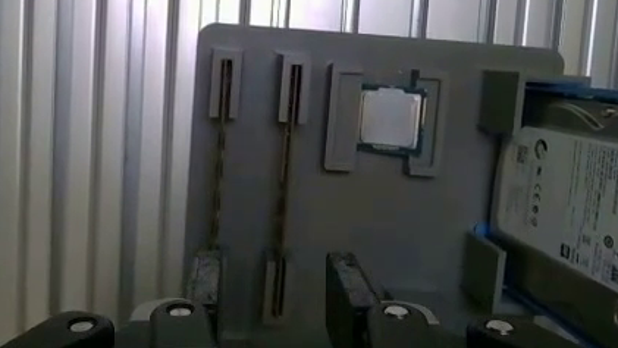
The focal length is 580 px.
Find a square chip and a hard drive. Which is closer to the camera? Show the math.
Square chip: pixel (397, 118), depth ≈ 31.6 cm
Hard drive: pixel (592, 200), depth ≈ 24.6 cm
Comparison: 24.6 < 31.6
Closer: hard drive
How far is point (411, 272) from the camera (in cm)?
33.3
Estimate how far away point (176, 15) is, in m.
0.32
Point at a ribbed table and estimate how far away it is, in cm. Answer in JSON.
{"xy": [28, 46], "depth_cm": 32.2}
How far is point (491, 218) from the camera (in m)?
0.33
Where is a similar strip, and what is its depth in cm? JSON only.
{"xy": [219, 178], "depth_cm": 32.2}
